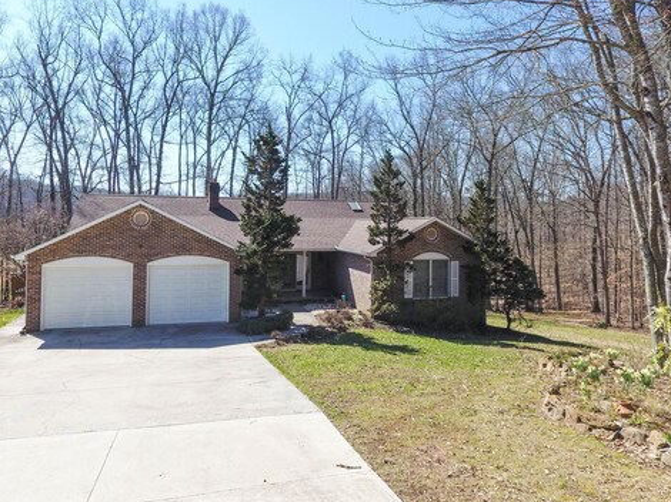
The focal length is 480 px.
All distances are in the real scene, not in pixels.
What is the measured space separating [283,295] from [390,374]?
10546 mm

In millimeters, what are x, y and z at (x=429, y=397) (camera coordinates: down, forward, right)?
(2291, 7669, 1486)

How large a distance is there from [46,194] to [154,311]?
2087cm

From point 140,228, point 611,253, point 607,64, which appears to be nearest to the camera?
point 607,64

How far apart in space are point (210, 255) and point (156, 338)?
3.10m

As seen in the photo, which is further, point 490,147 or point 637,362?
point 490,147

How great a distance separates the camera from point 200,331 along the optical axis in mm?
13829

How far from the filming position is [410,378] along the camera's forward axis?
8933 mm

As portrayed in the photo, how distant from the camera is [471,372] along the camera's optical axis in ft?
31.1

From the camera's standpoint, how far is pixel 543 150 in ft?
84.2

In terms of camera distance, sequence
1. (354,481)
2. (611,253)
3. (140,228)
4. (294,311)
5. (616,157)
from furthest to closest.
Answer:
1. (611,253)
2. (616,157)
3. (294,311)
4. (140,228)
5. (354,481)

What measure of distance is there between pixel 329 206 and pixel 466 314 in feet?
29.5

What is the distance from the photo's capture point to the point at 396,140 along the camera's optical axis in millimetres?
30284

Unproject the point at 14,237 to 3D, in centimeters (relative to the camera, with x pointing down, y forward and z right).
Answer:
(-63, 2104, -1367)

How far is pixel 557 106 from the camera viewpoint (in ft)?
23.2

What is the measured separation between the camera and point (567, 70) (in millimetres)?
8676

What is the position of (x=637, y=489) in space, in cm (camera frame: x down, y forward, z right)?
(215, 437, 273)

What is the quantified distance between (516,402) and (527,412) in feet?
1.58

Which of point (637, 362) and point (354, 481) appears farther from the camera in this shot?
point (637, 362)

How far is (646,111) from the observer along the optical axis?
721 centimetres

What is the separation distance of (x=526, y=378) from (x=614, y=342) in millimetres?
9162

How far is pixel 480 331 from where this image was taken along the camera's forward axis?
16.5 m

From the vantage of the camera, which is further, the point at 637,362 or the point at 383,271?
the point at 383,271
